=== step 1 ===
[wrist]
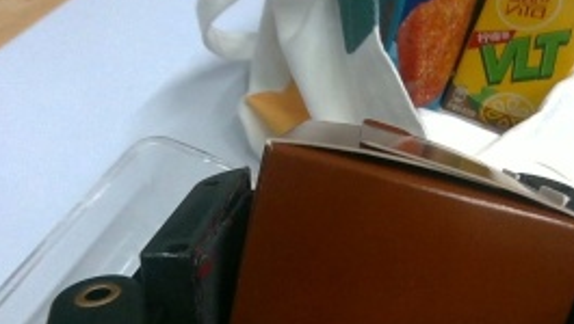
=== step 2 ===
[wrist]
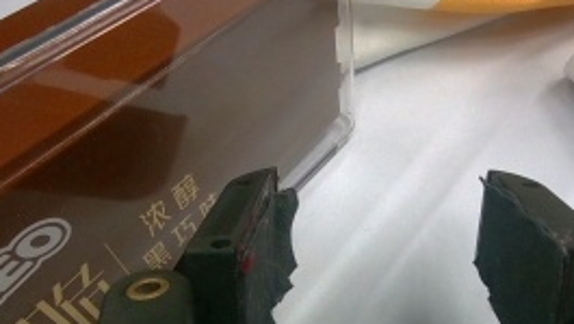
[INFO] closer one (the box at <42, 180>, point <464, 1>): The box at <42, 180>.
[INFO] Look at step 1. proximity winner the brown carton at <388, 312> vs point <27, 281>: The brown carton at <388, 312>.
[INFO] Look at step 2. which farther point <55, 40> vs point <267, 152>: Point <267, 152>.
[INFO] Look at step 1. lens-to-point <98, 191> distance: 279mm.
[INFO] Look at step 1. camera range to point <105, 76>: 340mm.
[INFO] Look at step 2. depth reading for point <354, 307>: 120mm.
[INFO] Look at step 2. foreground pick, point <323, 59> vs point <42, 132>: Point <42, 132>.
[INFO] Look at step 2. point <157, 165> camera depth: 104mm.
